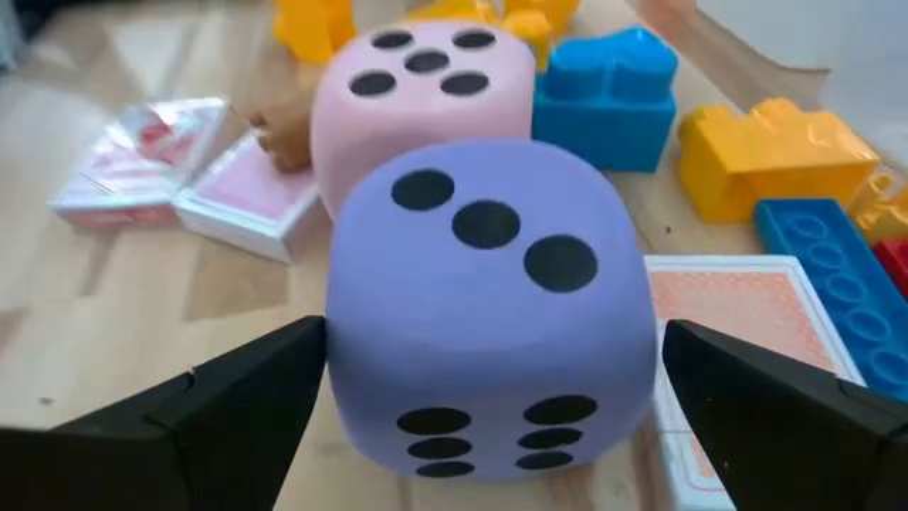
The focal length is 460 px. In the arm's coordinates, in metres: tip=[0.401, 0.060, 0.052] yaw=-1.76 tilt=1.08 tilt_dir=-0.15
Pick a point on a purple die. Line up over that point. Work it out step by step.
Purple die: pixel (483, 270)
Where the gripper would land: (499, 335)
Error right in the picture ≈ -0.003 m
Error up in the picture ≈ 0.004 m
Picture right, in the arm's axes = (cos(yaw), sin(yaw)) = (cos(-1.76), sin(-1.76)) = (-0.188, -0.982)
Picture up, in the arm's axes = (-sin(yaw), cos(yaw)) = (0.982, -0.188)
Move = error right × picture right + error up × picture up = -0.003 × (-0.188, -0.982) + 0.004 × (0.982, -0.188) = (0.004, 0.002) m
New position = tip + move = (0.401, 0.060) + (0.004, 0.002) = (0.405, 0.062) m
Distance to move = √(0.004² + 0.002²) = 0.004 m
Already lined up (within 0.02 m)? 0.004 < 0.02, so yes
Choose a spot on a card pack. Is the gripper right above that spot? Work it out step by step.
Card pack: pixel (738, 307)
Where the gripper would land: (499, 335)
Error right in the picture ≈ 0.087 m
Error up in the picture ≈ 0.036 m
Picture right, in the arm's axes = (cos(yaw), sin(yaw)) = (cos(-1.76), sin(-1.76)) = (-0.188, -0.982)
Picture up, in the arm's axes = (-sin(yaw), cos(yaw)) = (0.982, -0.188)
Move = error right × picture right + error up × picture up = 0.087 × (-0.188, -0.982) + 0.036 × (0.982, -0.188) = (0.019, -0.092) m
New position = tip + move = (0.401, 0.060) + (0.019, -0.092) = (0.420, -0.032) m
Distance to move = √(0.019² + (-0.092)²) = 0.094 m
Lined up (within 0.02 m)? 0.094 ≥ 0.02, so no
